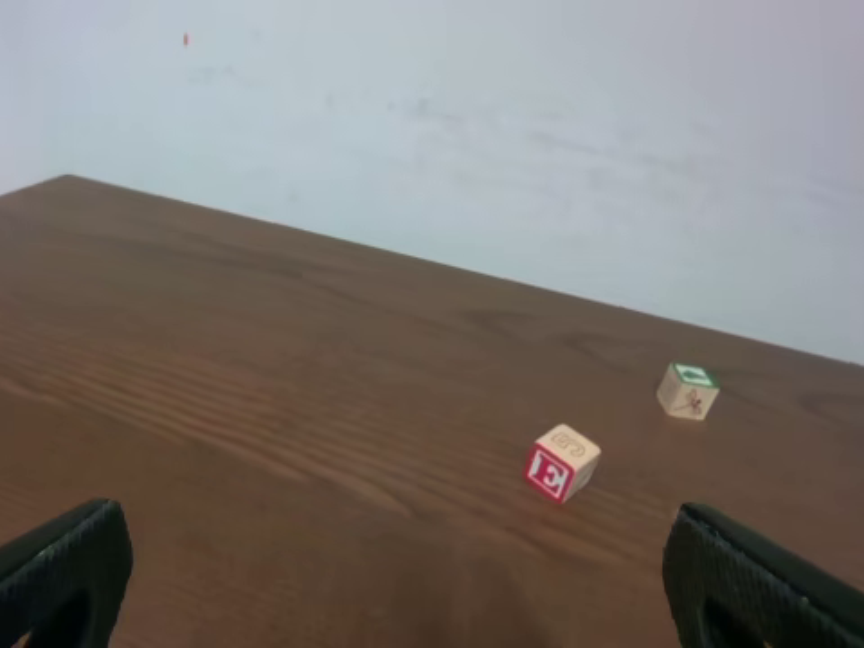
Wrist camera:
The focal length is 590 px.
How far are the pincers' tips from the red-faced block at (x=562, y=458)?
Options: 163 mm | 267 mm | 100 mm
267 mm
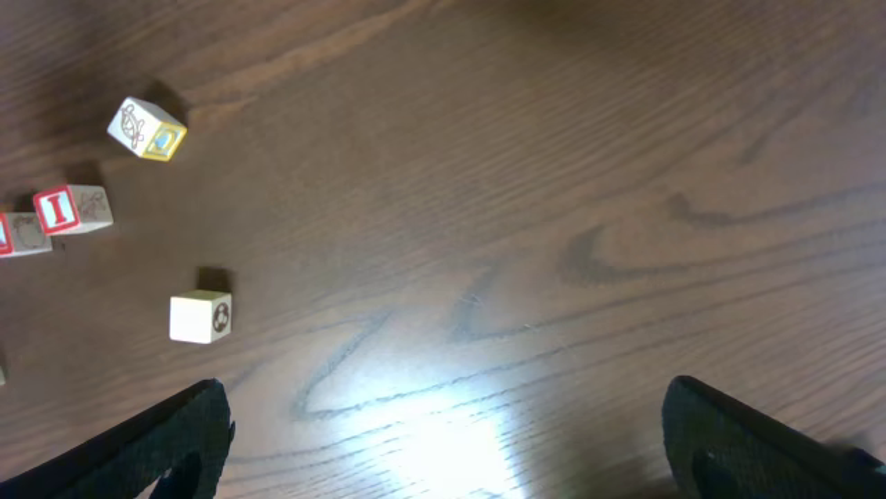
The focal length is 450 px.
How far are the pincers' tips from the red-faced block at (x=72, y=207)?
Options: 90 mm | 667 mm | 176 mm | 342 mm
342 mm
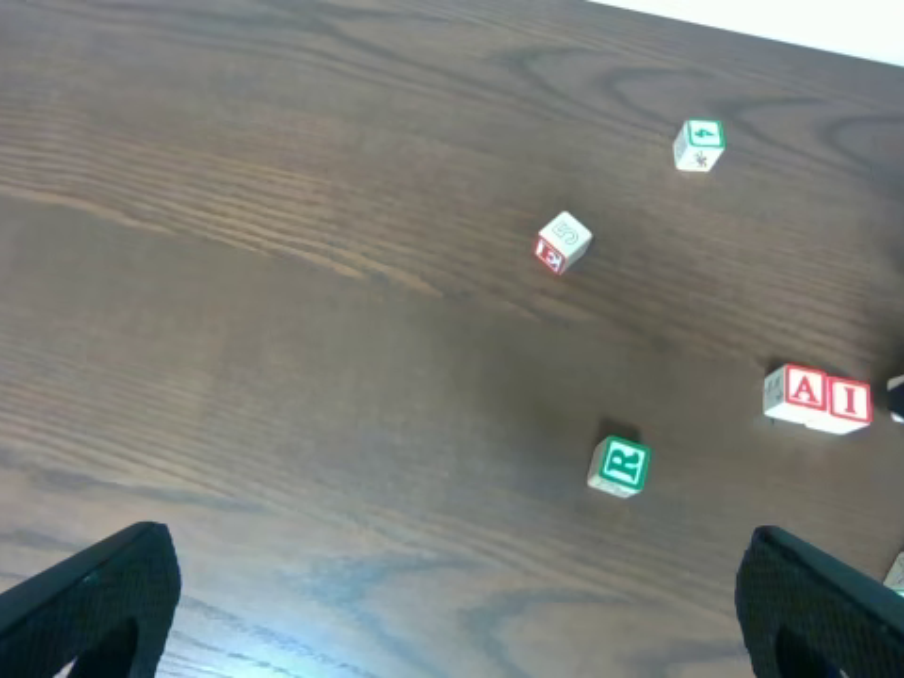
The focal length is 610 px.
How far are the pincers' tips from the green-lettered block at (x=622, y=458)?
Options: 162 mm | 323 mm
323 mm
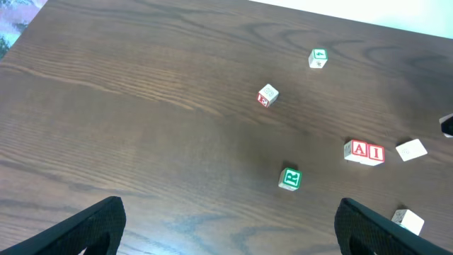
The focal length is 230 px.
How far are the pincers' tips from the green-lettered block at (x=290, y=180)?
Options: 707 mm | 323 mm
323 mm
